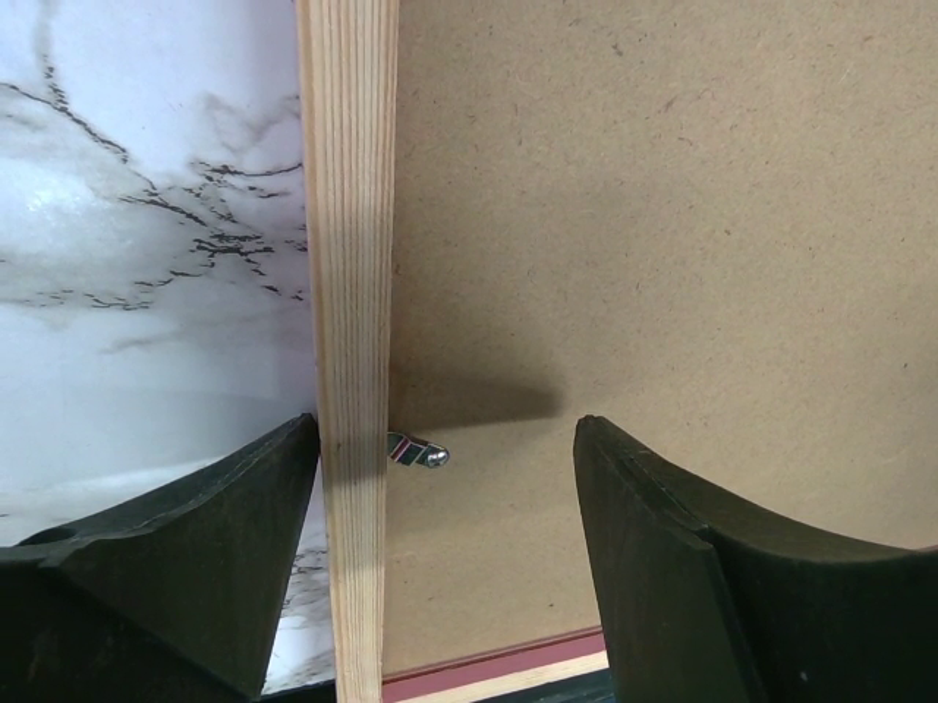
Which way is the small metal turn clip, left or right of the gripper jaws? Answer: left
